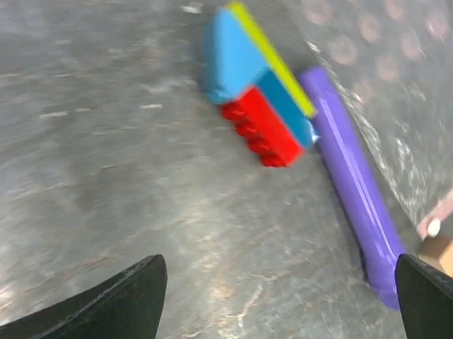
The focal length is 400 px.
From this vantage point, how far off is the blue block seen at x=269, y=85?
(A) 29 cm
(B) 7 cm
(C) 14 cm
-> (A) 29 cm
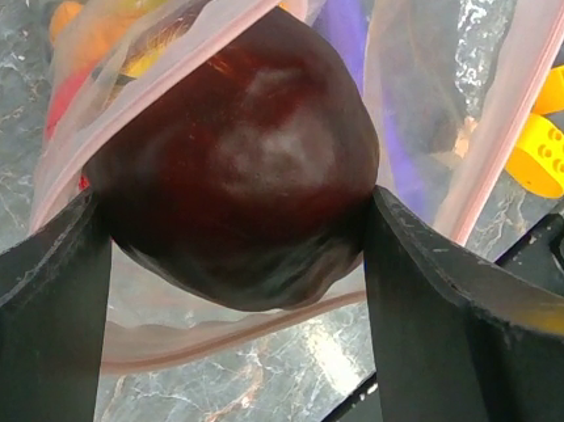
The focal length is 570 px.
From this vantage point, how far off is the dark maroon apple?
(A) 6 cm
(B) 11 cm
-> (B) 11 cm
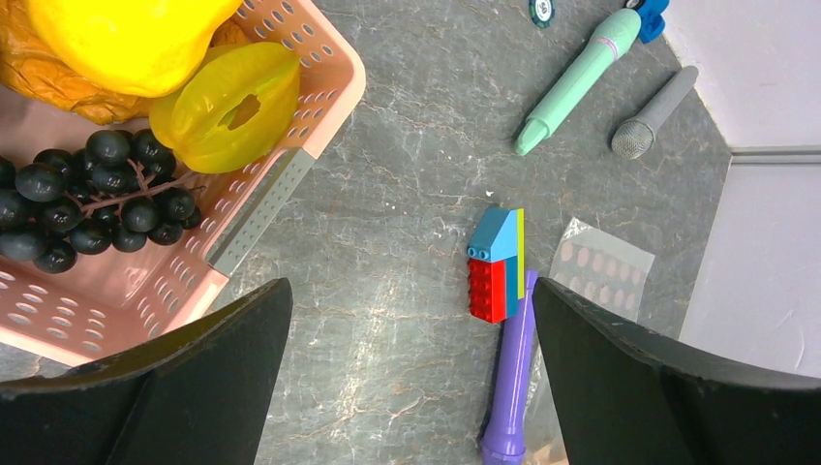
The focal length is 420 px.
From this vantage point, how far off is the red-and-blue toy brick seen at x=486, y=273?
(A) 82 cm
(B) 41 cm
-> (B) 41 cm
